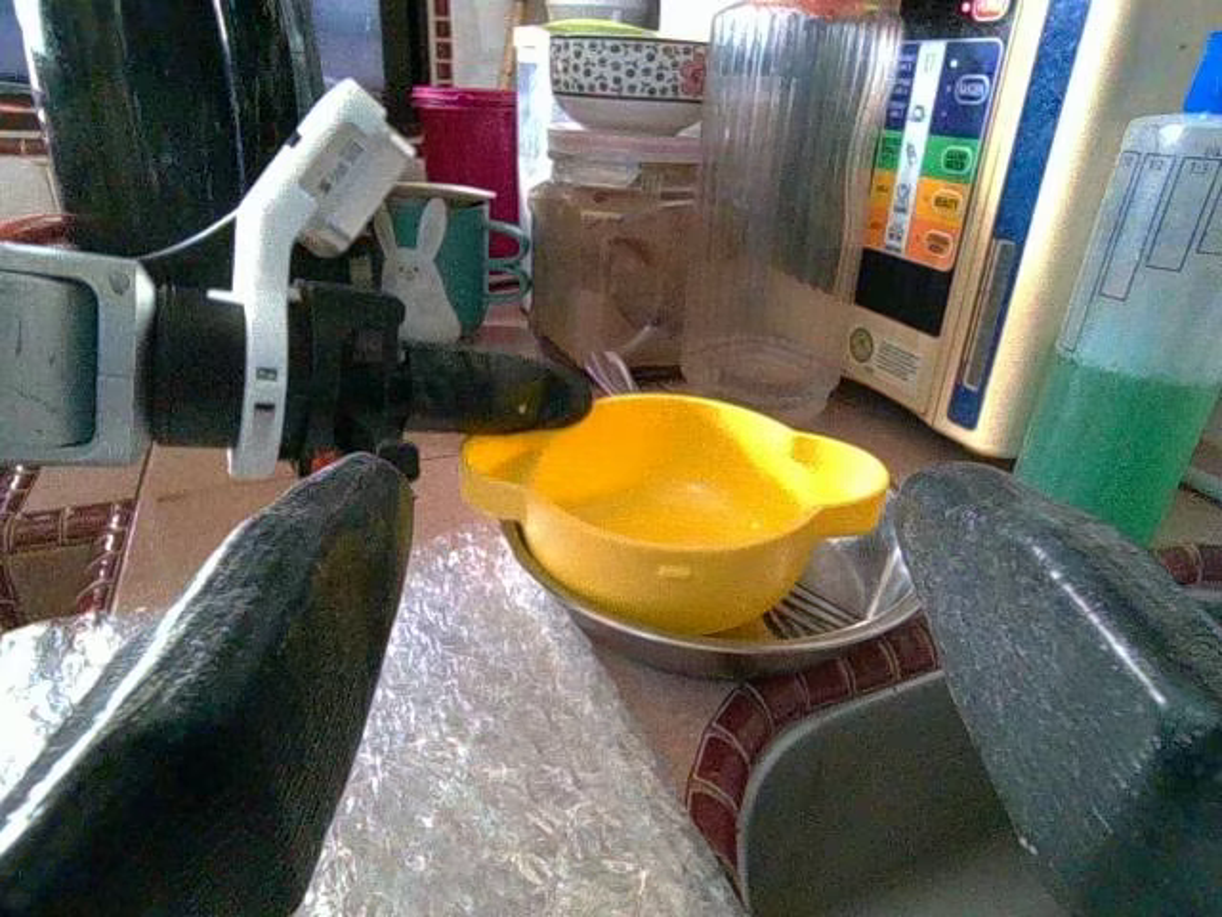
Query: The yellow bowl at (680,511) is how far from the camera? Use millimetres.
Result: 305 mm.
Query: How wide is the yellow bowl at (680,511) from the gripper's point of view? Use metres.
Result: 0.121 m.
